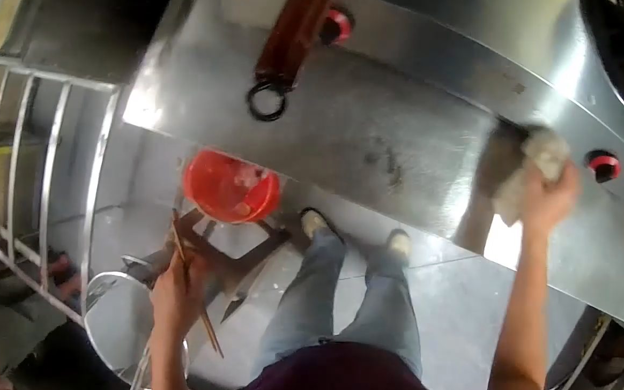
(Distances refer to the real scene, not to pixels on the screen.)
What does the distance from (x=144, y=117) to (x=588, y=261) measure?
863 mm

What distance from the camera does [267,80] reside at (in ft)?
0.68

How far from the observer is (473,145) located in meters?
0.46

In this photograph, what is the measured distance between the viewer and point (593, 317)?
120.8 cm

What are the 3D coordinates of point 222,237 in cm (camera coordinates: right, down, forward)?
(-37.3, 16.9, 132.4)

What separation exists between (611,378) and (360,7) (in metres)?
1.96

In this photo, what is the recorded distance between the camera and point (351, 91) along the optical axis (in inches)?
19.29

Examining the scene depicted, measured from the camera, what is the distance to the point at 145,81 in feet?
1.69

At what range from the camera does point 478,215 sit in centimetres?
48.4

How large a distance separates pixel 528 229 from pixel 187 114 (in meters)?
0.55

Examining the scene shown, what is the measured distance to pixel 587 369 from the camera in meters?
1.01

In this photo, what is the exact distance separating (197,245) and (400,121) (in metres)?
0.67

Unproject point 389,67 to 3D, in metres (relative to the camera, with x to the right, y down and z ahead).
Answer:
(0.114, -0.198, 0.469)

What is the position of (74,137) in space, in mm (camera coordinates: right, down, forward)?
(-1368, -379, 1517)

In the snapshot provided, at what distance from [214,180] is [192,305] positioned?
72.2 cm

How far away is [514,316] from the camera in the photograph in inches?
13.75

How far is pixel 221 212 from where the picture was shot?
3.429 ft
